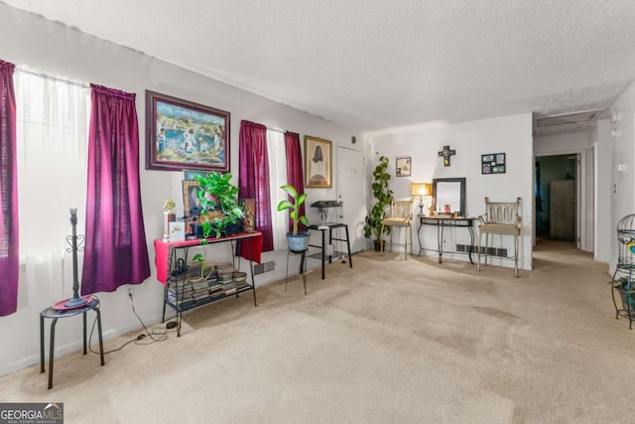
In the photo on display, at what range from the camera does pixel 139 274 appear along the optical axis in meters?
2.49

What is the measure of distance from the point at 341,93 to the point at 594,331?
3533mm

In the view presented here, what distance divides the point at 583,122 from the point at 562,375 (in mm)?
5482

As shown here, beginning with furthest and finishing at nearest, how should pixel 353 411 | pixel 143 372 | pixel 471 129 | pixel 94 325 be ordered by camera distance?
pixel 471 129, pixel 94 325, pixel 143 372, pixel 353 411

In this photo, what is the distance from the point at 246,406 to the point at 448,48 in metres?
3.17

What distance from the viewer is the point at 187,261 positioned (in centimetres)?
290

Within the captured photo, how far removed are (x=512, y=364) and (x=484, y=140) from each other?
4024 mm

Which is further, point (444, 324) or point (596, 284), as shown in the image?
point (596, 284)

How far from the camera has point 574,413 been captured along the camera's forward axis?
153cm

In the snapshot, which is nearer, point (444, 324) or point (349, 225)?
point (444, 324)

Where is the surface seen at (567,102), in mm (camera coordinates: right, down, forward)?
(3583, -1567, 4020)

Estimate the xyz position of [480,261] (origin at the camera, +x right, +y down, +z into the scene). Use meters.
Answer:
(2.87, 0.87, 4.92)

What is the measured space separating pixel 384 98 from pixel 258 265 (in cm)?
286

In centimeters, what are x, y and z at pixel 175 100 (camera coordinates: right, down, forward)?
(-143, -112, 281)

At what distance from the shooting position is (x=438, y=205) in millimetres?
5312

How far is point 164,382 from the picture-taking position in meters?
1.82

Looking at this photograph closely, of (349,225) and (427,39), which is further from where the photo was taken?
(349,225)

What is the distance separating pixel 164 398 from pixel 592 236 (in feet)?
25.0

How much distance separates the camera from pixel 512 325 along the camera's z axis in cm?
257

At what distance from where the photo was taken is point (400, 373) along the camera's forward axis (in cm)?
188

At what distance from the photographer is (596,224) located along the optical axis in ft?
16.5

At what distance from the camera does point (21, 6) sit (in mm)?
1947

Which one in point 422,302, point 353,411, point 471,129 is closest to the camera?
point 353,411
